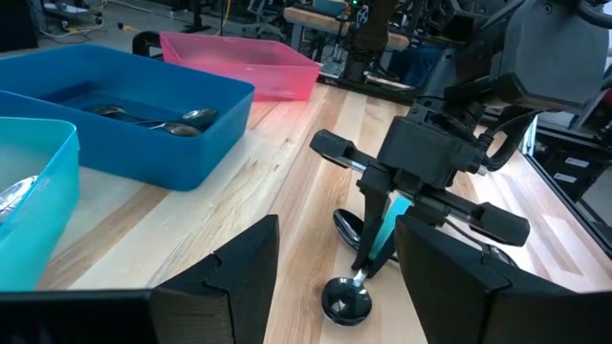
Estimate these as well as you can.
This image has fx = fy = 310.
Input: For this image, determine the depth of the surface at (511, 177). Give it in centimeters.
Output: around 49.5 centimeters
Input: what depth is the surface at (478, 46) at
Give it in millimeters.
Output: around 218 millimeters
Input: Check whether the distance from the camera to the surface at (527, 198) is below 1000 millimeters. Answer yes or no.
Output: yes
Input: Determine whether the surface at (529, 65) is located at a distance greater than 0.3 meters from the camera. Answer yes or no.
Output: no
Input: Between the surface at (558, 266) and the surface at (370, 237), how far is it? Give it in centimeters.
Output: around 23.0 centimeters
